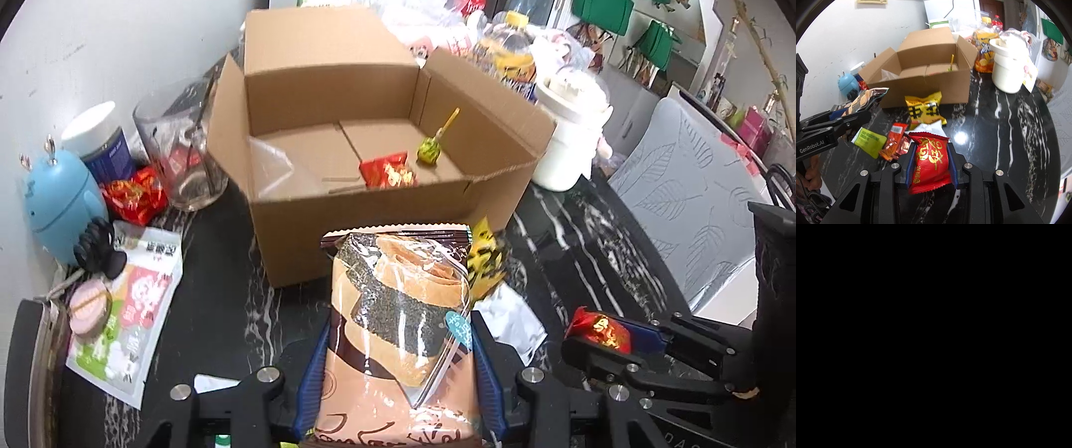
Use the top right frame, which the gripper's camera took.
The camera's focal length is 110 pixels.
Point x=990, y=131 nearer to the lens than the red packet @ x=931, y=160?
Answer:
nope
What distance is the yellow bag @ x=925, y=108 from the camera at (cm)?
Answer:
The yellow bag @ x=925, y=108 sits about 19.0 cm away.
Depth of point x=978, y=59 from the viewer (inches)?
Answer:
Somewhere near 11.1 in.
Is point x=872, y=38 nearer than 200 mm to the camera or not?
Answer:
nope
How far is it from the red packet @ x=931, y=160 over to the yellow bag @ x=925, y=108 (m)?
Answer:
That's roughly 0.114 m.
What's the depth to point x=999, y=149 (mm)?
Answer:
It's 158 mm away.
